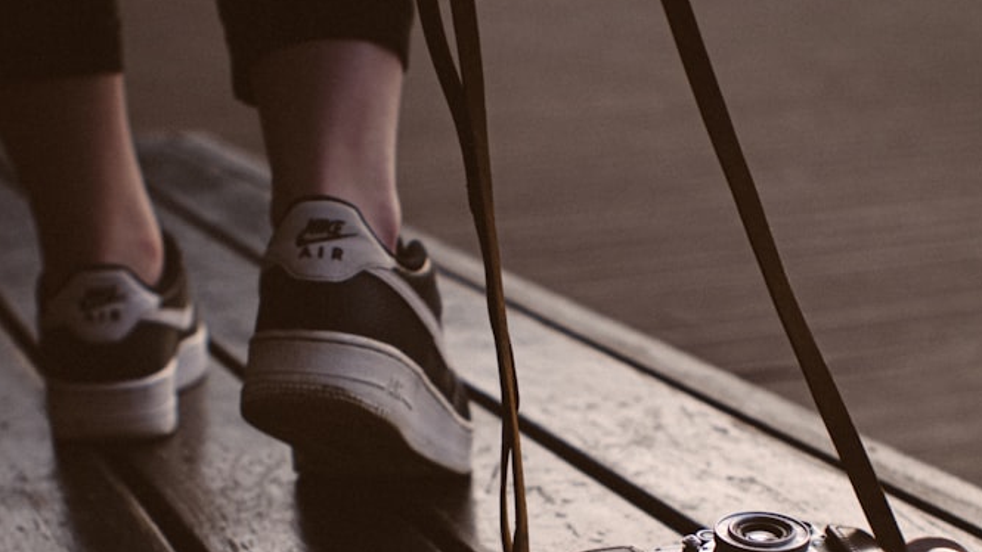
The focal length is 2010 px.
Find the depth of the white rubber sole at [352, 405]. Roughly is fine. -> Estimated at 807 mm.
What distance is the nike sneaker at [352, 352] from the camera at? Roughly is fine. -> About 810 mm.
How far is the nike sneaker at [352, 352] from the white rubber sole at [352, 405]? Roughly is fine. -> Best guess: 22 mm.
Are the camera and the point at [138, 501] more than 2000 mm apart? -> No.
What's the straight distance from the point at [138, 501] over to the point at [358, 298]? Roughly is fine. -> It comes to 147 mm.
